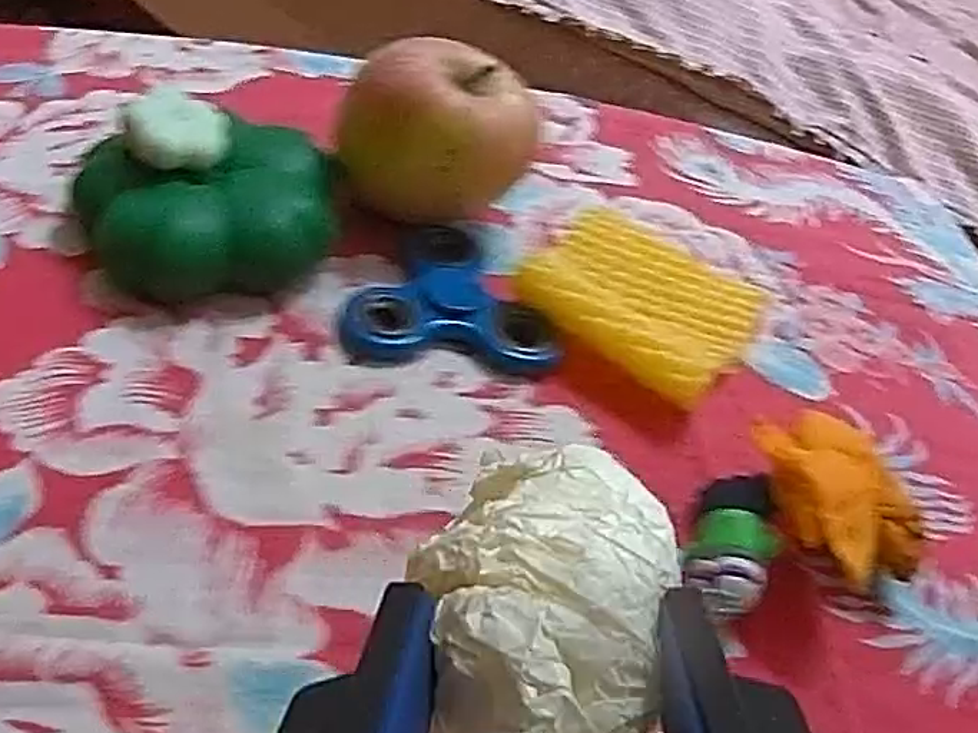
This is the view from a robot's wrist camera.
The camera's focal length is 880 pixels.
If a detector's box for the blue fidget spinner landed squarely on the green pepper toy @ 199,205, is the box displaced to the left or right of where it belongs? left
Assuming they are the same real size, which would fill more of this camera's frame, the green pepper toy @ 199,205 or the crumpled cream paper ball? the crumpled cream paper ball
If you're looking at the blue fidget spinner in the image and want to look at the small green toy @ 730,540 next, which way do you shift your gaze, left or right? right
If this photo is mirrored horizontally, which side of the crumpled cream paper ball will the small green toy @ 730,540 be on, right or left? left
Would the crumpled cream paper ball need a longer hook than the apple to pull it in to the camera? no
If a cloth were dragged sideways across the view toward the left, which would be the final one it met, the green pepper toy @ 199,205 or the crumpled cream paper ball? the green pepper toy
